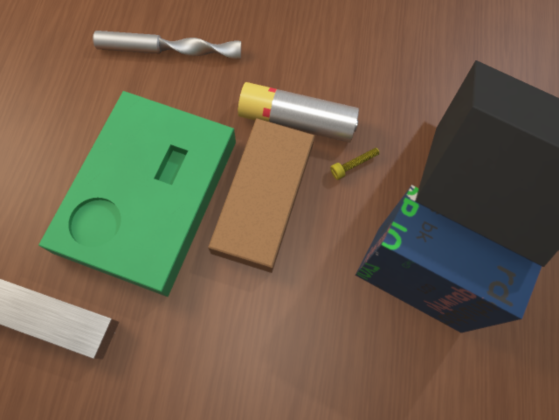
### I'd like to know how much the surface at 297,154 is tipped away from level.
0°

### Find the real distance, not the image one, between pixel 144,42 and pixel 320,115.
12.3 cm

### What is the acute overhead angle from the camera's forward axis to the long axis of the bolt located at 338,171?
56°

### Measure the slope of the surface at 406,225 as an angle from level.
0°

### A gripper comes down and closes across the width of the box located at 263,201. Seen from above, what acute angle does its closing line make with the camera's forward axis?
73°

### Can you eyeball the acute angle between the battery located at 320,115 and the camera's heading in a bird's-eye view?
81°

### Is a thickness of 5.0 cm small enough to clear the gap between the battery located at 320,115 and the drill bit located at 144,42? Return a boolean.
false

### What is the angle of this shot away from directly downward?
19°

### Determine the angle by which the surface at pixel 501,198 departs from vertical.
41°

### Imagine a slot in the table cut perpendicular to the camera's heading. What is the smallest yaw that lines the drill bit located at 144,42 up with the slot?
4°

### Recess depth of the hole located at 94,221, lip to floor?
0.4 cm

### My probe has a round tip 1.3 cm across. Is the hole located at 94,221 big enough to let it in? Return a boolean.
true

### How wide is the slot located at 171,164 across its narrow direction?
1.1 cm

